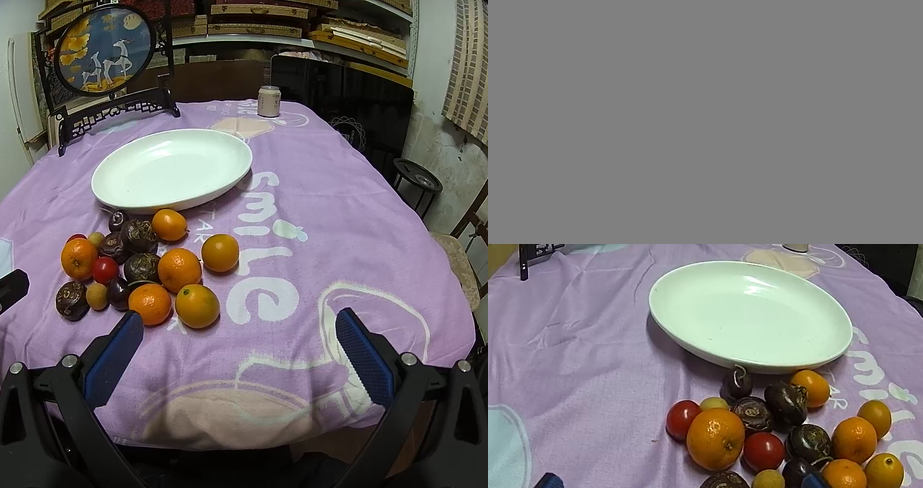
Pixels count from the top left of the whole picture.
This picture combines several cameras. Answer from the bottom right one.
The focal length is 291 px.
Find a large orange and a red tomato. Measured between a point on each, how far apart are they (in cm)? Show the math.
Large orange: at (716, 439), depth ~ 19.4 cm
Red tomato: at (764, 452), depth ~ 20.1 cm
Gap in the image plane ~ 3.9 cm
Depth gap = 20.1 - 19.4 = 0.7 cm
Total distance = sqrt(gap in the image plane**2 + depth gap**2) = sqrt(3.9**2 + 0.7**2) = 4.0 cm
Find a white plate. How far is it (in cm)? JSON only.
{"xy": [681, 314], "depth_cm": 35.4}
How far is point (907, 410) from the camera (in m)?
0.25
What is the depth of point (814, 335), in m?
0.33
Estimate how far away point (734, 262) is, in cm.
42.1
